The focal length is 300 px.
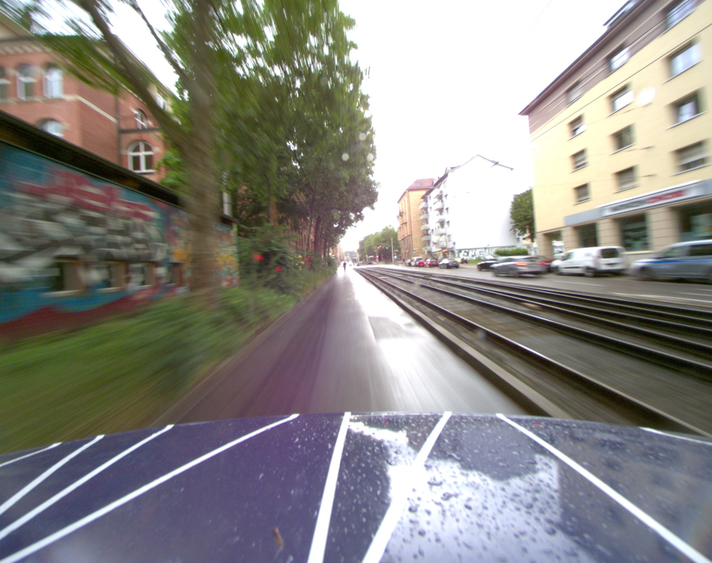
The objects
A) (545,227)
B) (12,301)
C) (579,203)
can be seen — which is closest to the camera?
(12,301)

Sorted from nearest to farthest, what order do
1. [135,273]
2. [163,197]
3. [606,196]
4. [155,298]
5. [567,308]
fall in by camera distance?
[567,308] → [135,273] → [155,298] → [163,197] → [606,196]

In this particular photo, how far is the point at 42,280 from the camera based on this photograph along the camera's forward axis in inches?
246

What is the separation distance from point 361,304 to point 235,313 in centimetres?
527

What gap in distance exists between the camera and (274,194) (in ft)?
39.9

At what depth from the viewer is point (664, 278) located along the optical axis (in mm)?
14997

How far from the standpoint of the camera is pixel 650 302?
834cm

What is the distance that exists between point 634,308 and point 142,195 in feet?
53.8

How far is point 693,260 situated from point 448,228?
47.4 meters

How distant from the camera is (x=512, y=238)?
56.5 m

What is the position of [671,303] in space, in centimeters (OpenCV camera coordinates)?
(894, 59, 870)

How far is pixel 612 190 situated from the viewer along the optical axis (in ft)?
70.0

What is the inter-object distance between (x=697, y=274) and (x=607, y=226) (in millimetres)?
11354

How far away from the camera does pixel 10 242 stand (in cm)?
564

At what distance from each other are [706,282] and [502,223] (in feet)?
155

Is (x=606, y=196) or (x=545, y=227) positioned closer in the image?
(x=606, y=196)

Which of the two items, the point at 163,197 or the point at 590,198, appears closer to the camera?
the point at 163,197

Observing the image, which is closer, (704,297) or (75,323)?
(75,323)

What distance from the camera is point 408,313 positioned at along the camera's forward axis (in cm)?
856

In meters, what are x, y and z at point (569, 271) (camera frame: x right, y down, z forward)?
(13.80, -0.72, 19.56)

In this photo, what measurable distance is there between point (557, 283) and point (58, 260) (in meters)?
18.6

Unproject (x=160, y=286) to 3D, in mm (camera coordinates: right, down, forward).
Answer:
(-6851, 161, 10213)

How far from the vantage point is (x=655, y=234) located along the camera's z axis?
1880cm
